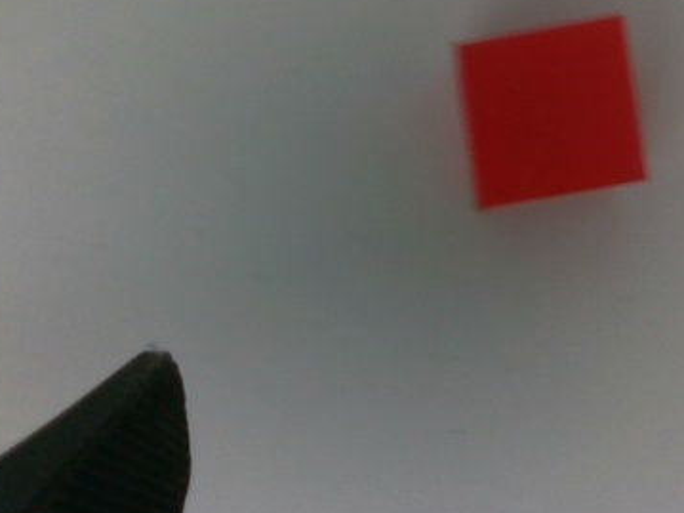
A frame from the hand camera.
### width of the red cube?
4.7 centimetres

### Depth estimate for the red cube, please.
24.2 centimetres

